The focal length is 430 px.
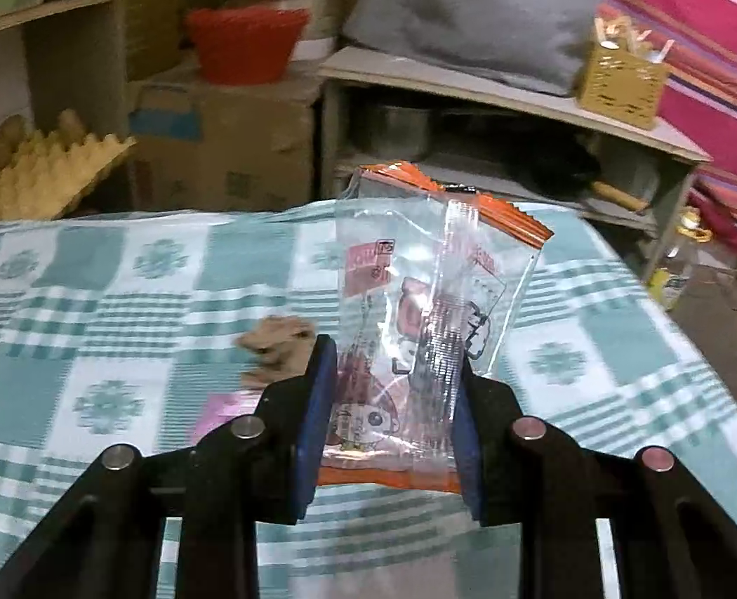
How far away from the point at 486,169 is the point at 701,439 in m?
0.721

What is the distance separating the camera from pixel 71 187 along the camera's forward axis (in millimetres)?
505

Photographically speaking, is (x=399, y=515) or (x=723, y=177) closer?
(x=399, y=515)

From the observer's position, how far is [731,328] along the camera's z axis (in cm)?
107.0

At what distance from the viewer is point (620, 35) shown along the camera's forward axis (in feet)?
1.933

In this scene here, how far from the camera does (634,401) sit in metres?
0.273

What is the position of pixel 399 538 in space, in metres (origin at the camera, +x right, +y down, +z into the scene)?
(0.015, 0.127, 0.203)

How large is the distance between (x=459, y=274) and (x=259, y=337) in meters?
0.166

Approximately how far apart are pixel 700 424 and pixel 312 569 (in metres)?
0.289

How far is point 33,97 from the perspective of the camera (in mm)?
590

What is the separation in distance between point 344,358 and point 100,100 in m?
0.741

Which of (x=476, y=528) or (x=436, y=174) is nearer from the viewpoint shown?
(x=476, y=528)

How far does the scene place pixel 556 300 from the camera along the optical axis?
35.5cm

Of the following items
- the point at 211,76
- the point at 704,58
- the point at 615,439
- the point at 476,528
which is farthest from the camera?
the point at 704,58

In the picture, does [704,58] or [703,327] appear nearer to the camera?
[704,58]

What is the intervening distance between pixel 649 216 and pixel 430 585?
873 mm

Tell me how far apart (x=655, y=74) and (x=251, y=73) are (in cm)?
72.7

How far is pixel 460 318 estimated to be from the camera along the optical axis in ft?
0.385

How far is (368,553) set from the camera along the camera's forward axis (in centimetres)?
19.6

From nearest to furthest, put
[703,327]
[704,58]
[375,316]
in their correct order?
[375,316] → [704,58] → [703,327]

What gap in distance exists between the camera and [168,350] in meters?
0.279

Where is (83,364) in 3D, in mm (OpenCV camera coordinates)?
(-199, 52, 256)

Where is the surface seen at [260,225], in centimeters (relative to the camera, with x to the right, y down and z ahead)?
(-9.6, -6.5, 37.4)
